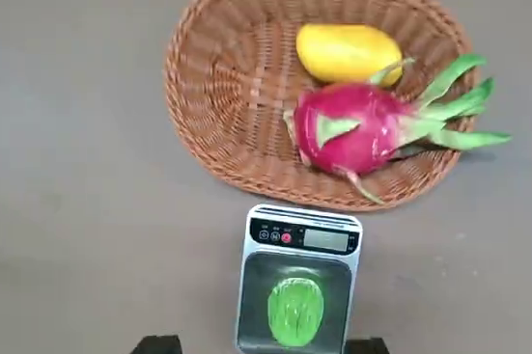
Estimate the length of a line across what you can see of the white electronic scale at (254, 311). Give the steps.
True size ≈ 14.3 cm
Edges: (241, 278), (353, 292)
Size in pixels = sqrt((353 - 241)^2 + (292 - 278)^2) = 113 px
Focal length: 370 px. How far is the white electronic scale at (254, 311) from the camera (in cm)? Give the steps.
Depth = focal length * true size / size in pixels = 370 * 14.3 / 113 = 46.8 cm
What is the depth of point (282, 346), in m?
0.492
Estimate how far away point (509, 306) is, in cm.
49.1
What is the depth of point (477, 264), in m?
0.486
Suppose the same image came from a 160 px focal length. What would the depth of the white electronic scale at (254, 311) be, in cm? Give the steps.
Depth = focal length * true size / size in pixels = 160 * 14.3 / 113 = 20.2 cm
